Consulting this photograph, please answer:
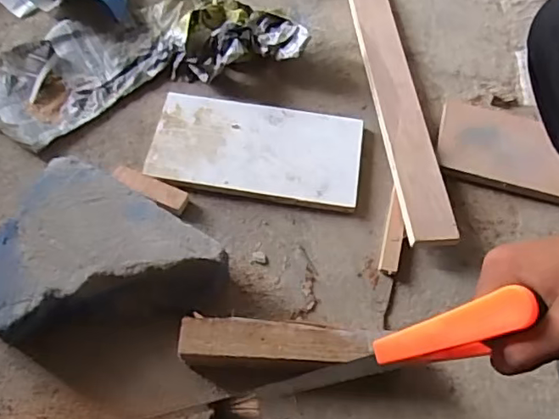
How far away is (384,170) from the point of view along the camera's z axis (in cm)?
73.0

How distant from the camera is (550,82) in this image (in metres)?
0.510

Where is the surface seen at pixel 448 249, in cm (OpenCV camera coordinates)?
(20.8, 5.0, 67.0)

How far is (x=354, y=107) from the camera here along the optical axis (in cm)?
77.8

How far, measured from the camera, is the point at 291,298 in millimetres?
635

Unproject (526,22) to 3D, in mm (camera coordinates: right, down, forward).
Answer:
(392, -297, 868)

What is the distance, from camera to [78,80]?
77.0cm

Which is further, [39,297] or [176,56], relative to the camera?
[176,56]

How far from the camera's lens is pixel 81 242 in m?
0.577

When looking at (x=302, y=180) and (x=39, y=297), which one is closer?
(x=39, y=297)

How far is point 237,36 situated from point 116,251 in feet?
1.133

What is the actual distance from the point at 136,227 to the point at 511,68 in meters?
0.592

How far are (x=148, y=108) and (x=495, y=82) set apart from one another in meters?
0.503

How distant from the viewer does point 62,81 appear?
76.9 cm

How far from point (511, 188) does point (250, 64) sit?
39.3 centimetres

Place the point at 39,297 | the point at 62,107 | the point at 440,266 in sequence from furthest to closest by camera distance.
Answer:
the point at 62,107
the point at 440,266
the point at 39,297

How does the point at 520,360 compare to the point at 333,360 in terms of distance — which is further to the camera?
the point at 333,360

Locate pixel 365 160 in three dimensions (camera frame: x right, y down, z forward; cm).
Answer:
(11.5, -6.5, 72.8)

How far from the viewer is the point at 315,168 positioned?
705 millimetres

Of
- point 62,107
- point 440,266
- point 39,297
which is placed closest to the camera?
point 39,297

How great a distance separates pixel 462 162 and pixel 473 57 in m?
0.213

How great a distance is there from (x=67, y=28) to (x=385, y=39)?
0.471 metres

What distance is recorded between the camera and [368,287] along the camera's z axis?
64.8cm
